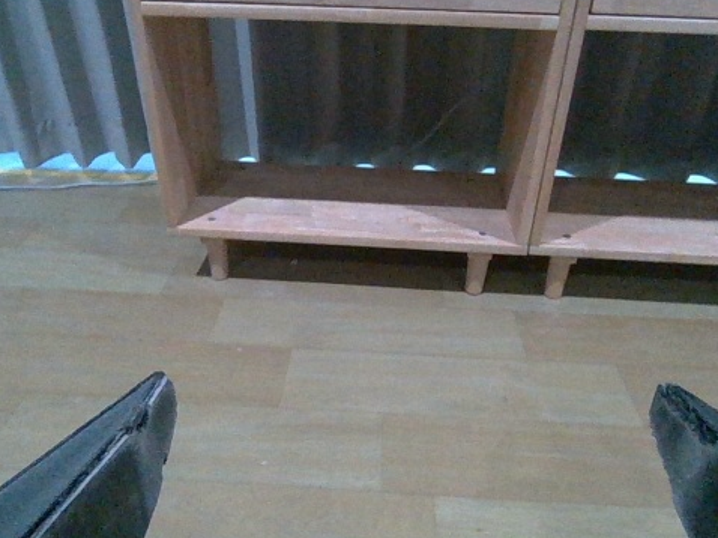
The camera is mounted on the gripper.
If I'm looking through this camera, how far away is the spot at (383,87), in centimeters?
around 120.5 cm

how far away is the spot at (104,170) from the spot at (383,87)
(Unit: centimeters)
around 71.0 cm

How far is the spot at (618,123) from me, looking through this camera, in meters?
around 1.189 m

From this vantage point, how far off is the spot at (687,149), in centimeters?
around 119.6 cm

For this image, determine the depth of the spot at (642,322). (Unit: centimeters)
around 97.6 cm

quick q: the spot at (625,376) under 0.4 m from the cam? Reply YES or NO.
NO

